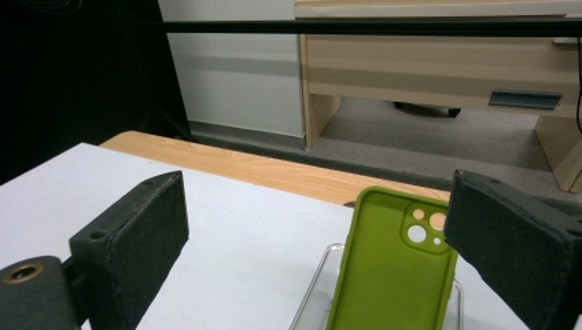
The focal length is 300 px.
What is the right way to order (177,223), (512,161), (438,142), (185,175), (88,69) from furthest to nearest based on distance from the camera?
(438,142), (512,161), (88,69), (185,175), (177,223)

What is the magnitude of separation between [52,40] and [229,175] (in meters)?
1.18

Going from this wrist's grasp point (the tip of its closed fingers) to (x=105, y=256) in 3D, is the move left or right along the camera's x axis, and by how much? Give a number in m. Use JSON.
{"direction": "left", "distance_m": 0.045}

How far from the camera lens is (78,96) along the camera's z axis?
128.0 cm

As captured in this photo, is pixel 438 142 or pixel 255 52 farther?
pixel 438 142

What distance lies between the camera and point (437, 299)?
0.678ft

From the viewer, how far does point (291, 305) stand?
0.28 metres

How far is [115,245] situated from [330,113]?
1.83m

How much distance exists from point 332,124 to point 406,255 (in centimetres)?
168.0

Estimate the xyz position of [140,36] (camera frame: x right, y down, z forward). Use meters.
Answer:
(-0.679, -0.580, 1.343)

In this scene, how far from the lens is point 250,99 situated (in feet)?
5.28

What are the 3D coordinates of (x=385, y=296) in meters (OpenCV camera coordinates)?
(0.069, 0.097, 0.218)

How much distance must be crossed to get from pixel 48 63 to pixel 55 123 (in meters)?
0.23

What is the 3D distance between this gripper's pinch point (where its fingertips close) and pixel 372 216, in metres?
0.13

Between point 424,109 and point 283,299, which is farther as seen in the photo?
point 424,109

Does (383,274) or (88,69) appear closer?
(383,274)

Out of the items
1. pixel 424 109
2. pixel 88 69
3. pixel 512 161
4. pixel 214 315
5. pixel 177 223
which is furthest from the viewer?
pixel 424 109

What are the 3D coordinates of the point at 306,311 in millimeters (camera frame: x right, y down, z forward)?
(15, 135, 273)

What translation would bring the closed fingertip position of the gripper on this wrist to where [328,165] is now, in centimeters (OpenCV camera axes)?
(18.4, 0.0, 138.8)

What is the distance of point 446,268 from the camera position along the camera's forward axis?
0.21 metres

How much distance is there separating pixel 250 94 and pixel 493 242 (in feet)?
5.19

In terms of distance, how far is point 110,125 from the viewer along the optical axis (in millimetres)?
1428

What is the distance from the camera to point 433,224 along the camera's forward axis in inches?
8.75

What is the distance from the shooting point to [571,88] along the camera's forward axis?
3.375 ft

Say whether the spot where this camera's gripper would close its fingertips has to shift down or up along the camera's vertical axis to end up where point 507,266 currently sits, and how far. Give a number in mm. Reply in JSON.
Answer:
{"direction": "down", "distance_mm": 19}

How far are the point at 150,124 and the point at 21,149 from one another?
540 millimetres

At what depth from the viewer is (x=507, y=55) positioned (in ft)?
3.47
